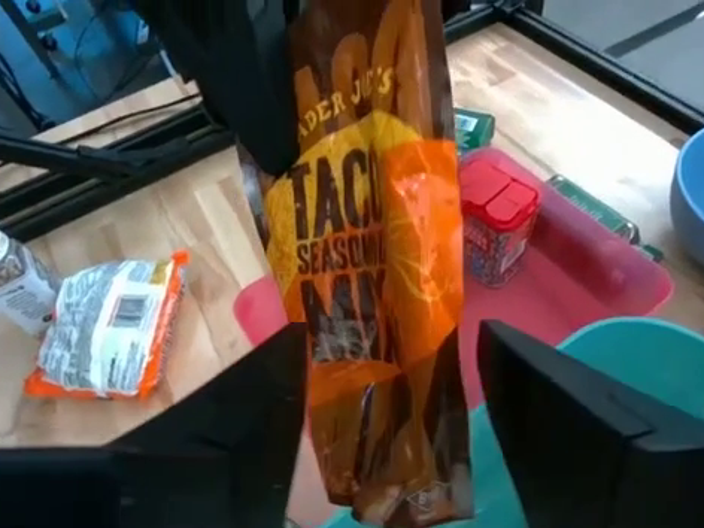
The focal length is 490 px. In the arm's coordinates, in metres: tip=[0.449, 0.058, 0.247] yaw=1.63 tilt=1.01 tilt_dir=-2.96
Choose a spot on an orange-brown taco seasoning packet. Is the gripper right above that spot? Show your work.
Orange-brown taco seasoning packet: pixel (367, 254)
Where the gripper would land: (405, 349)
Gap right in the image ≈ -0.005 m
Gap up in the image ≈ 0.013 m
Image right, in the arm's axes = (cos(yaw), sin(yaw)) = (cos(1.63), sin(1.63)) = (-0.059, 0.998)
Image up, in the arm's axes = (-sin(yaw), cos(yaw)) = (-0.998, -0.059)
Move = gap right × image right + gap up × image up = -0.005 × (-0.059, 0.998) + 0.013 × (-0.998, -0.059) = (-0.013, -0.006) m
Target = tip + move = (0.449, 0.058) + (-0.013, -0.006) = (0.436, 0.052) m
Distance to move = √((-0.013)² + (-0.006)²) = 0.014 m
Lined up (within 0.02 m)? 0.014 < 0.02, so yes
